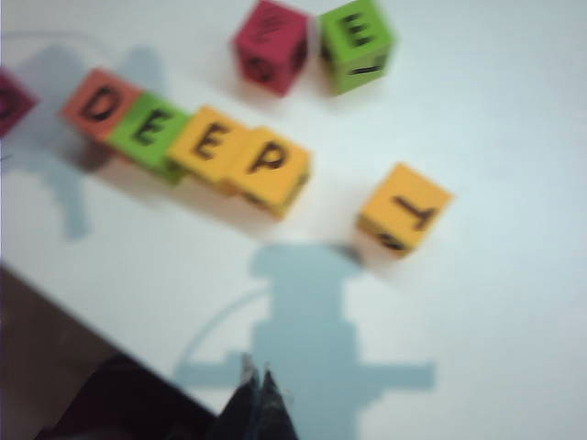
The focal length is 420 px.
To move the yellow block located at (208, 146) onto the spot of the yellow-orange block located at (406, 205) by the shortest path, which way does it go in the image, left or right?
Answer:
Right
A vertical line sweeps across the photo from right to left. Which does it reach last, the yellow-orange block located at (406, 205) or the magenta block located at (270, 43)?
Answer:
The magenta block
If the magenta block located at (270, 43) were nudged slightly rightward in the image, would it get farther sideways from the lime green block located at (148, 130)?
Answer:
Yes
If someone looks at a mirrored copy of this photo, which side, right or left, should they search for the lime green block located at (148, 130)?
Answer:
Right
